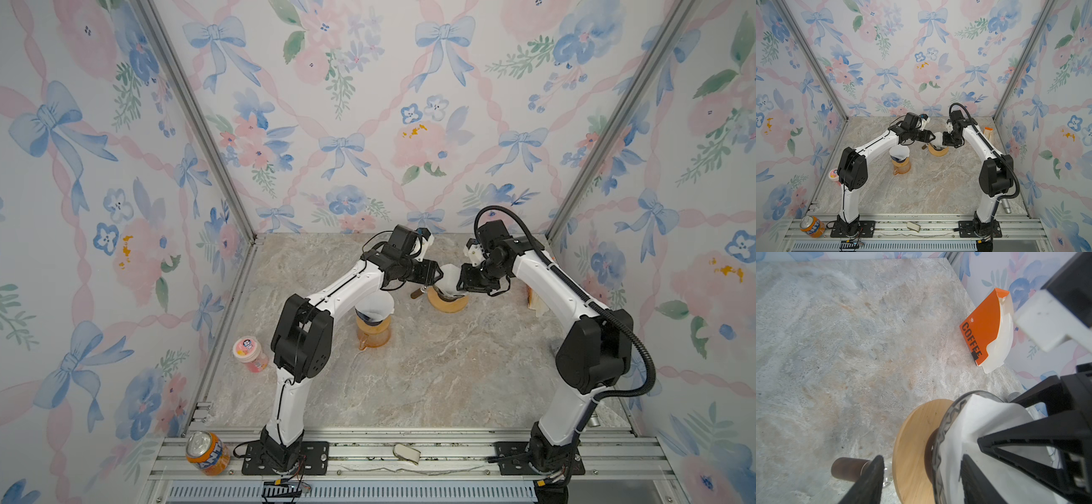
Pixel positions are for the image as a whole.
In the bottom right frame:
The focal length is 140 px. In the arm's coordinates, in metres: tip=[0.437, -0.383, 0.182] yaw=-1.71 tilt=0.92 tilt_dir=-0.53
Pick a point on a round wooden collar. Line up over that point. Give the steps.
Round wooden collar: pixel (912, 448)
Going straight down, the gripper lands at: (899, 456)
Offset right in the picture: about 0.012 m
Offset up in the picture: about 0.006 m
Picture right, in the arm's axes = (cos(yaw), sin(yaw)) = (cos(-1.71), sin(-1.71)) = (-0.139, -0.990)
Picture up, in the arm's axes = (-sin(yaw), cos(yaw)) = (0.990, -0.139)
Move = offset right * picture right + offset up * picture up = 0.012 * (-0.139, -0.990) + 0.006 * (0.990, -0.139) = (0.004, -0.013) m
Goal = tip + move = (0.437, -0.383) + (0.004, -0.013) = (0.441, -0.396) m
Length of the move = sqrt(0.004^2 + (-0.013)^2) = 0.014 m
Already lined up (within 0.02 m)? 0.014 < 0.02, so yes
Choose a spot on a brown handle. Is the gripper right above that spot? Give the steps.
Brown handle: pixel (846, 468)
Going straight down, the gripper lands at: (899, 456)
Offset right in the picture: about -0.041 m
Offset up in the picture: about -0.015 m
Picture right, in the arm's axes = (cos(yaw), sin(yaw)) = (cos(-1.71), sin(-1.71)) = (-0.139, -0.990)
Picture up, in the arm's axes = (-sin(yaw), cos(yaw)) = (0.990, -0.139)
Move = offset right * picture right + offset up * picture up = -0.041 * (-0.139, -0.990) + (-0.015) * (0.990, -0.139) = (-0.009, 0.043) m
Goal = tip + move = (0.437, -0.383) + (-0.009, 0.043) = (0.428, -0.340) m
Length of the move = sqrt((-0.009)^2 + 0.043^2) = 0.044 m
Lined up (within 0.02 m)? 0.044 >= 0.02, so no
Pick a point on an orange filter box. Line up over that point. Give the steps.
Orange filter box: pixel (984, 326)
Going straight down, the gripper lands at: (899, 456)
Offset right in the picture: about 0.224 m
Offset up in the picture: about 0.260 m
Picture right, in the arm's axes = (cos(yaw), sin(yaw)) = (cos(-1.71), sin(-1.71)) = (-0.139, -0.990)
Picture up, in the arm's axes = (-sin(yaw), cos(yaw)) = (0.990, -0.139)
Move = offset right * picture right + offset up * picture up = 0.224 * (-0.139, -0.990) + 0.260 * (0.990, -0.139) = (0.226, -0.258) m
Goal = tip + move = (0.437, -0.383) + (0.226, -0.258) = (0.663, -0.641) m
Length of the move = sqrt(0.226^2 + (-0.258)^2) = 0.343 m
Already lined up (within 0.02 m)? 0.343 >= 0.02, so no
